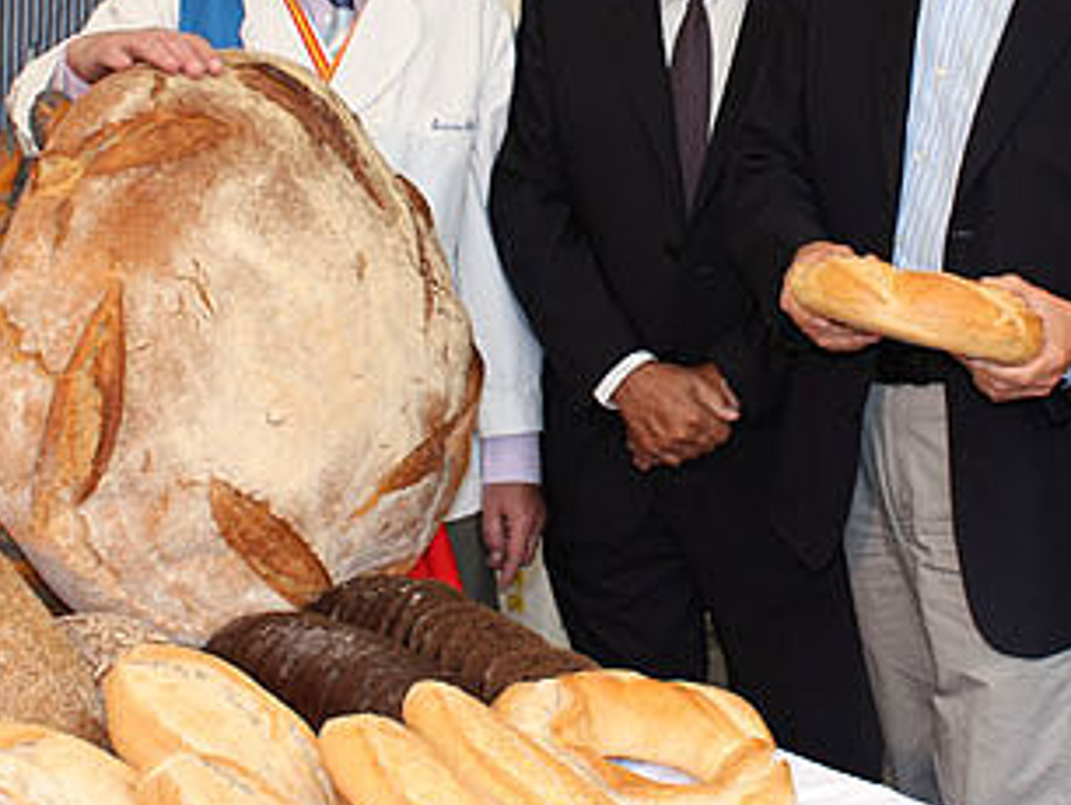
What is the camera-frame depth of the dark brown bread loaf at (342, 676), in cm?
137.2
